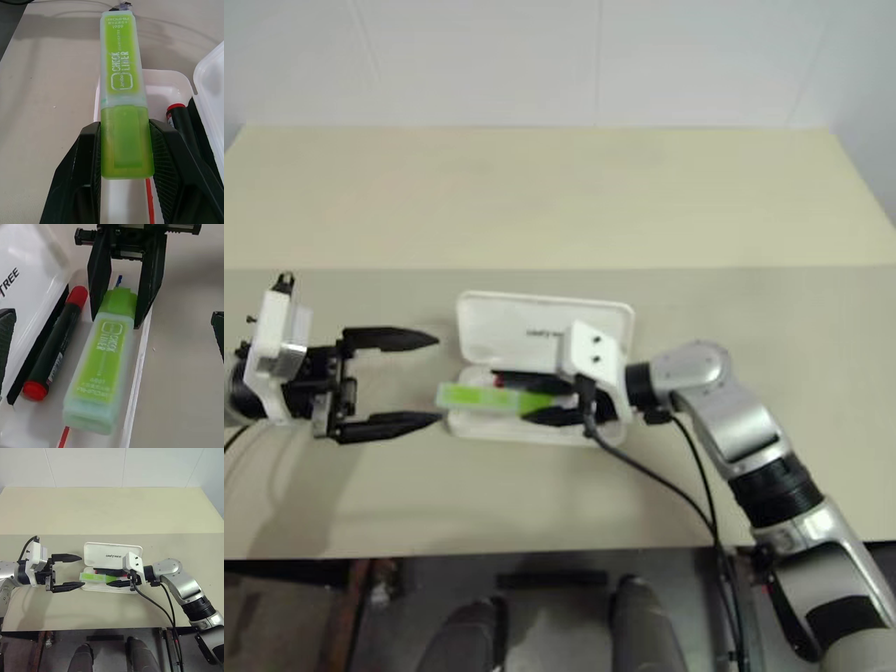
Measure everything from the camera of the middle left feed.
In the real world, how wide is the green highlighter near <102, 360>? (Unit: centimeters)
Close to 3 cm.
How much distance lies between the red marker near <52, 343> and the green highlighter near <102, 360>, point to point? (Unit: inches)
~3 in
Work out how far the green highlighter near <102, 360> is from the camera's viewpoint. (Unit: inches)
Estimated at 7 in.
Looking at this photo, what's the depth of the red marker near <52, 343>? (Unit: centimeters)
The camera is 24 cm from the red marker near <52, 343>.
